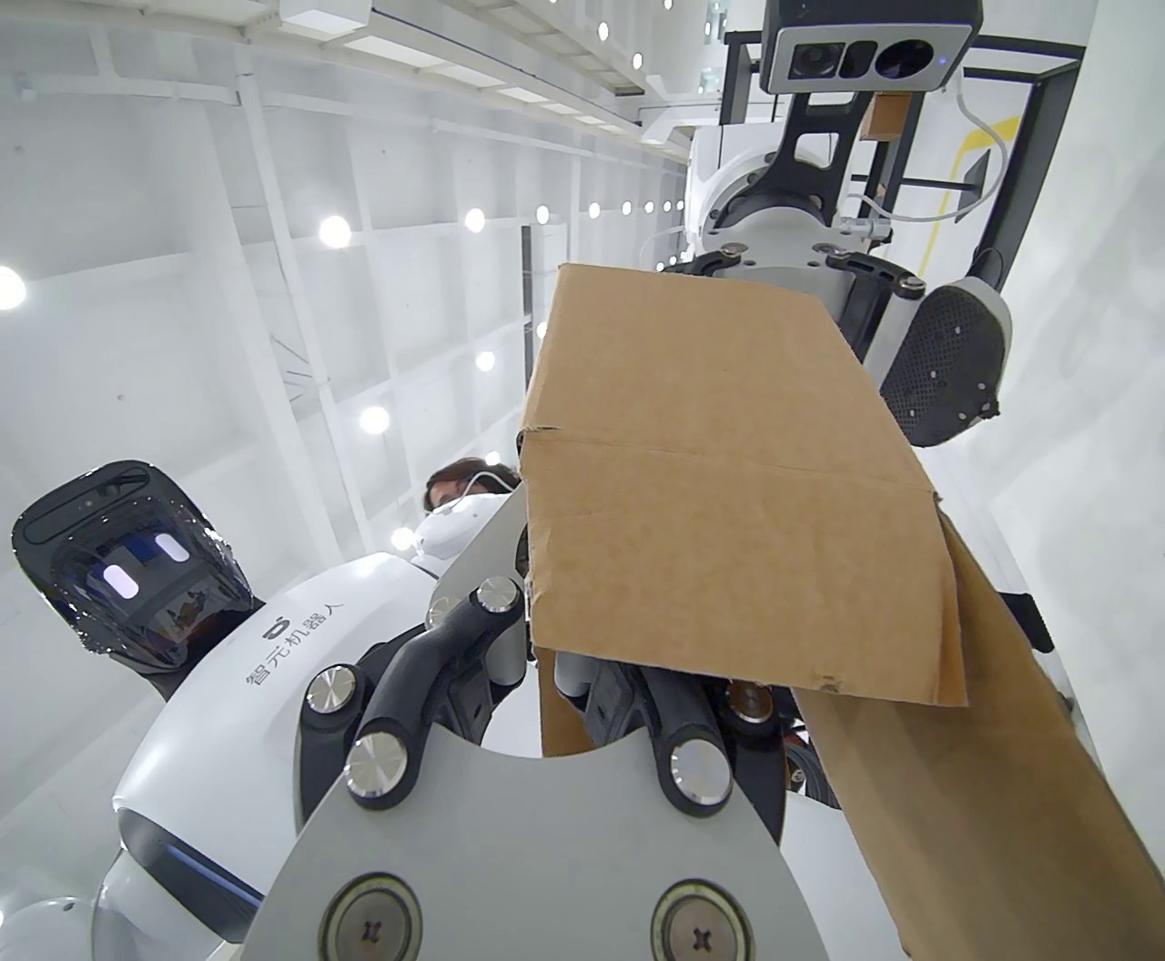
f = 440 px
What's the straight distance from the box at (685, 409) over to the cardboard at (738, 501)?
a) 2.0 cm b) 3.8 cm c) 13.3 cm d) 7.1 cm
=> a
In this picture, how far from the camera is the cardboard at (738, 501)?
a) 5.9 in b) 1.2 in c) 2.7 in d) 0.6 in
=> c
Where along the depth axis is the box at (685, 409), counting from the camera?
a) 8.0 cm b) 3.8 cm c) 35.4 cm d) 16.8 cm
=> a
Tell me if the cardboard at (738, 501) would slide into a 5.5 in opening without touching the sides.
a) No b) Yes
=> b
